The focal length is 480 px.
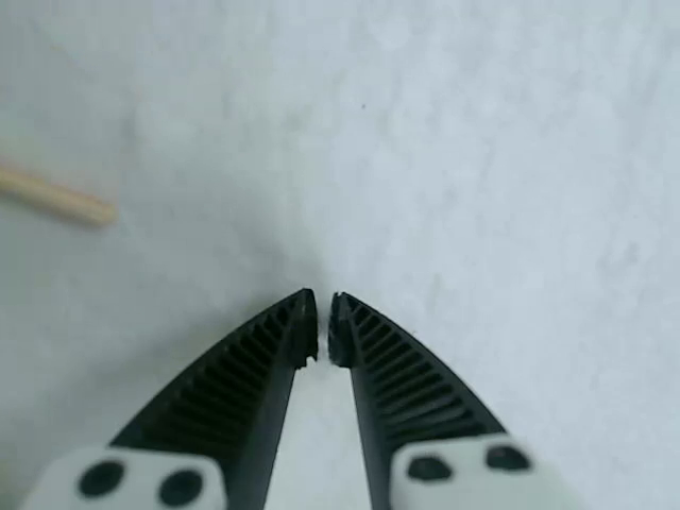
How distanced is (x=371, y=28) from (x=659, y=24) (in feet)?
0.365

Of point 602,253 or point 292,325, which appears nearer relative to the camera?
point 292,325

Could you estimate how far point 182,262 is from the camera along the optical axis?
13.7 cm

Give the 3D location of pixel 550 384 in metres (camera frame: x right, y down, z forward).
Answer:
(0.080, 0.050, 0.179)

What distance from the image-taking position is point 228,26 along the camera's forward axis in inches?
5.13

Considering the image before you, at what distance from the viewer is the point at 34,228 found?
12.5cm

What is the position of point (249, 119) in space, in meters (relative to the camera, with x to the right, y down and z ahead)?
(-0.024, -0.036, 0.137)

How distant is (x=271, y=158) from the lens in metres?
0.140

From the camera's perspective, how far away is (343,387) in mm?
162

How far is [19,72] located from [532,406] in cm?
19.1

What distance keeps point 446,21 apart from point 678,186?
0.365ft

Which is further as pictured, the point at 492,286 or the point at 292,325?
the point at 492,286

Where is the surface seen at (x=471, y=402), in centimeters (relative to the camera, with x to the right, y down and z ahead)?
(2.5, 2.8, 8.9)

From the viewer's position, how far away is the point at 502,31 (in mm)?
155

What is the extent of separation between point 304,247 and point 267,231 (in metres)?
0.012

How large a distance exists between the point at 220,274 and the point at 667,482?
0.699 feet

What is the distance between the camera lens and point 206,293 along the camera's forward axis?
0.141 meters

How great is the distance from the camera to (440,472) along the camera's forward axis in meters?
0.074

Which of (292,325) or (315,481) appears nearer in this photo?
(292,325)

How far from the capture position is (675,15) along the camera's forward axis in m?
0.174

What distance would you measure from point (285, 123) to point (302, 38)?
2.4 centimetres
